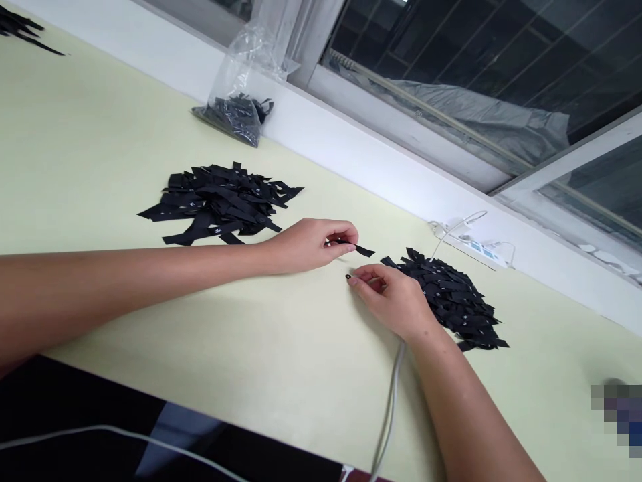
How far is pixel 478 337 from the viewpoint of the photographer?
1.151 ft

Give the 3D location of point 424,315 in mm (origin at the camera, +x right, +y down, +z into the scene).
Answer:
(116, 111, 240)

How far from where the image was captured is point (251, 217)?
323mm

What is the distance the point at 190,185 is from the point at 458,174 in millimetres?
674

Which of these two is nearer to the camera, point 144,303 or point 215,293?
point 144,303

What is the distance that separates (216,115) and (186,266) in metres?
0.47

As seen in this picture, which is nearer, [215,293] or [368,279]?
[215,293]

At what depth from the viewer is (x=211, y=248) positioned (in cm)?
19.7

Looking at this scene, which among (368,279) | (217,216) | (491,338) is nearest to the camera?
(217,216)

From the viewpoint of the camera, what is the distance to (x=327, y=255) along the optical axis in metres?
0.25

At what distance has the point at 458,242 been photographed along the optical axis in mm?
559

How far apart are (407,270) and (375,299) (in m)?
0.16

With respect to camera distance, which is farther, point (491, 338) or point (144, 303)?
point (491, 338)

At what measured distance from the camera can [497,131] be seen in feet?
2.10

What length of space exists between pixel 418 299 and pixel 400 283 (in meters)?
0.03

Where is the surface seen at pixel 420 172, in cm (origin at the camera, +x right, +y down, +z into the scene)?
(25.4, -23.0, 53.7)

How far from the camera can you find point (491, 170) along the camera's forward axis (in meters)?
0.57

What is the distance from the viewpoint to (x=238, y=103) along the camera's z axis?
45.3 cm

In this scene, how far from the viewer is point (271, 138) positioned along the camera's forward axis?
1.795ft

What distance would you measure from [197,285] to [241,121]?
484 millimetres

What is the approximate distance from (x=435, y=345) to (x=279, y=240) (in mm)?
219

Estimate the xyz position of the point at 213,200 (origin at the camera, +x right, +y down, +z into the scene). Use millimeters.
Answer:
(-153, -77, 309)

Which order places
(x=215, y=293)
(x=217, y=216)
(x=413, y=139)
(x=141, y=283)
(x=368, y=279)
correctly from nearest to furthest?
(x=141, y=283)
(x=215, y=293)
(x=217, y=216)
(x=368, y=279)
(x=413, y=139)
